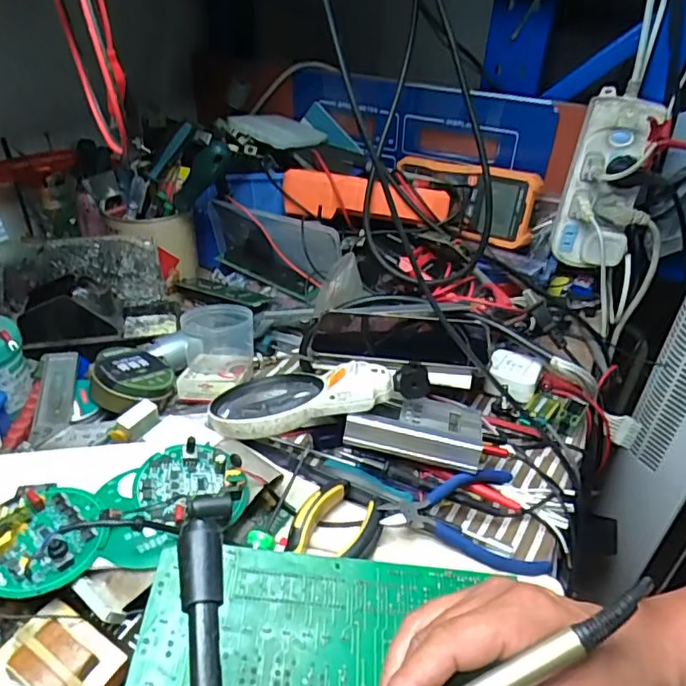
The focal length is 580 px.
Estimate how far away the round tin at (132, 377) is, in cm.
50.3
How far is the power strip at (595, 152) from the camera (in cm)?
65.1
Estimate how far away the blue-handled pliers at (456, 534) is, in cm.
40.6
